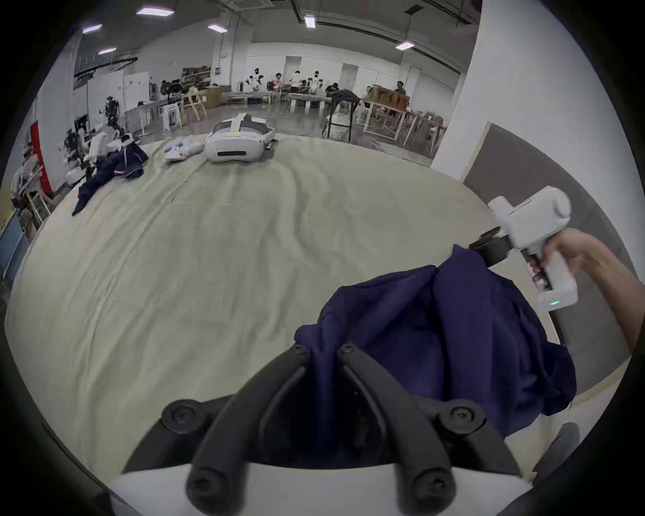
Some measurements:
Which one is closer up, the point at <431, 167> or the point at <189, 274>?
point at <189, 274>
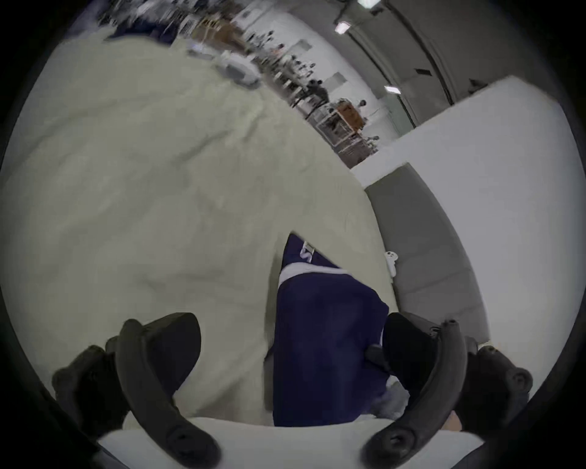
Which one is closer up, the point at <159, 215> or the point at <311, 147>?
point at <159, 215>
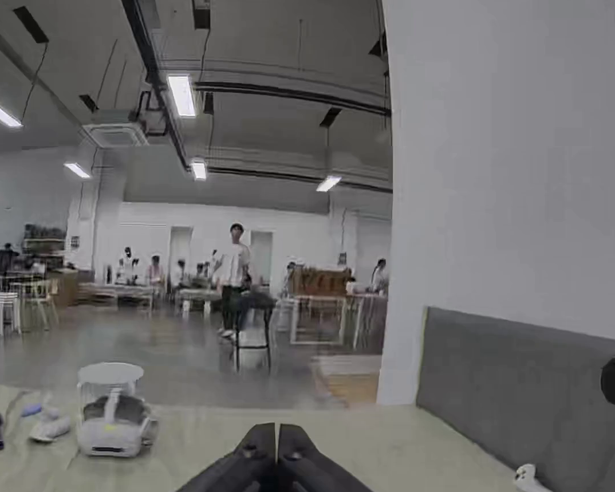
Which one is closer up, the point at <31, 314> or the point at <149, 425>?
point at <149, 425>
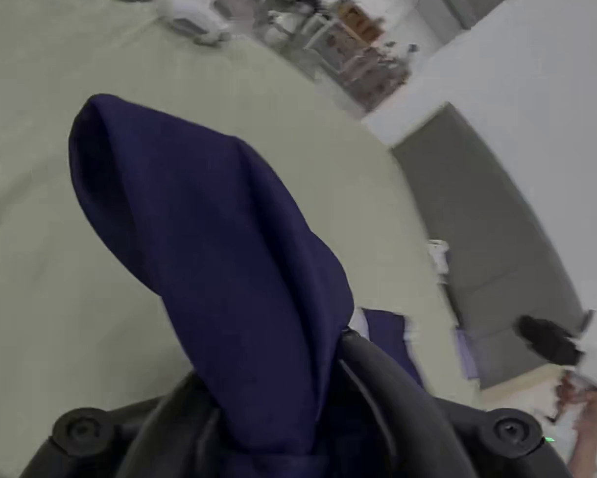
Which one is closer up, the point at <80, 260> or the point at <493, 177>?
point at <80, 260>
